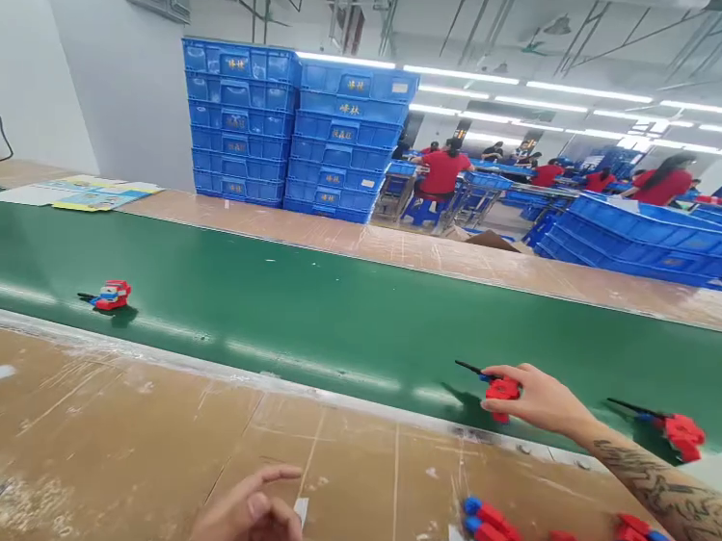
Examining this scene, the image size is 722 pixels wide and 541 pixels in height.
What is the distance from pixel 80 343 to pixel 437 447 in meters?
0.593

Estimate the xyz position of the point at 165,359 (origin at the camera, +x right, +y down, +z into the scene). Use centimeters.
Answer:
(-32.4, 19.4, 45.0)

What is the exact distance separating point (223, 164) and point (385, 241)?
842mm

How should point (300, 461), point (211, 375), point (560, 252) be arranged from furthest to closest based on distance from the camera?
point (560, 252), point (211, 375), point (300, 461)

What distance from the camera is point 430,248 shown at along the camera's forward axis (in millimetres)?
1189

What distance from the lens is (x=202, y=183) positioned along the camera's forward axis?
4.310ft

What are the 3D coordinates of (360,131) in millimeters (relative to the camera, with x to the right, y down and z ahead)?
(-11, -699, 1192)

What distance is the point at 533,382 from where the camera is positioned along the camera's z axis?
1.468ft

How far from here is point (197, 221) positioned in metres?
1.016

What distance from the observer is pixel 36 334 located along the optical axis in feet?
1.403

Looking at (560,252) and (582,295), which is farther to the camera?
(560,252)

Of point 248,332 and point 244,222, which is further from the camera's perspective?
point 248,332

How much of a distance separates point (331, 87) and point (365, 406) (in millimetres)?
1314

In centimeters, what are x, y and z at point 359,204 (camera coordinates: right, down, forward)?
(-1.7, -39.1, 138.7)

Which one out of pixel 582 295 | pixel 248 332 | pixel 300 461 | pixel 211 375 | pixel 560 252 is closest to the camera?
pixel 300 461

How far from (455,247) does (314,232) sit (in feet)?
1.858

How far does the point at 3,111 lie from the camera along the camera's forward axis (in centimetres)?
244.7

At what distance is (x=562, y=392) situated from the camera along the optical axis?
17.00 inches

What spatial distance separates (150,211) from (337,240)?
0.706 m

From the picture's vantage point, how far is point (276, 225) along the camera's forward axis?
1.113m

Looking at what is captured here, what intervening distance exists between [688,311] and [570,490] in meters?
1.134

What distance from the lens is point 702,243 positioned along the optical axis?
1.405m

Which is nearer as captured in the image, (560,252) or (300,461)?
(300,461)
